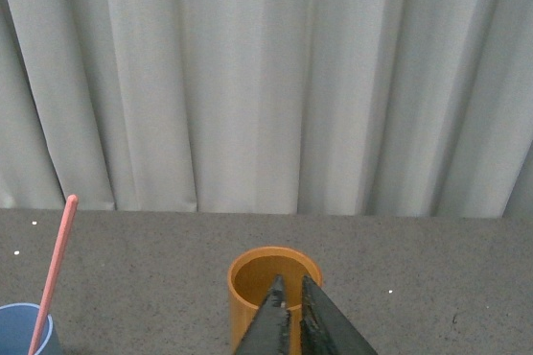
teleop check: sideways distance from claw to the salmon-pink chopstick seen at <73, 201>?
Left 13.2 centimetres.
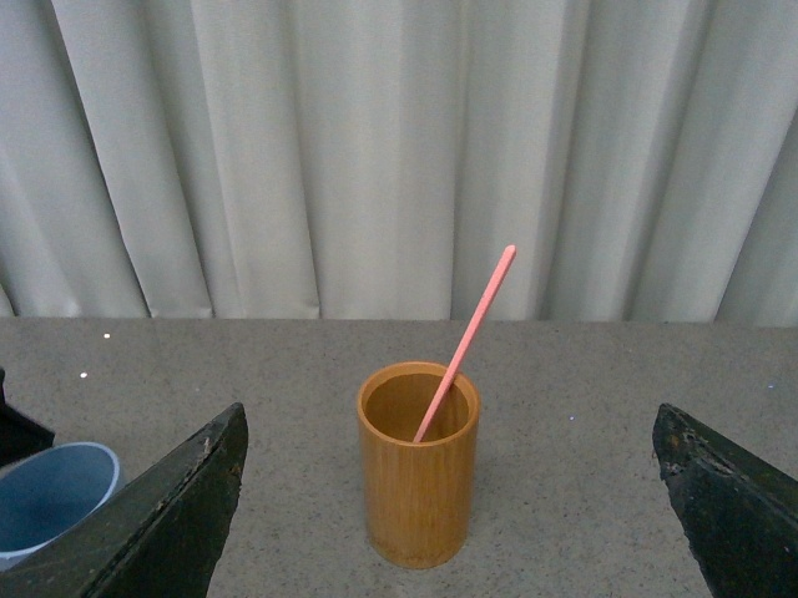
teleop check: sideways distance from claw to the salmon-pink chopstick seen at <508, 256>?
Right 6.1 centimetres.
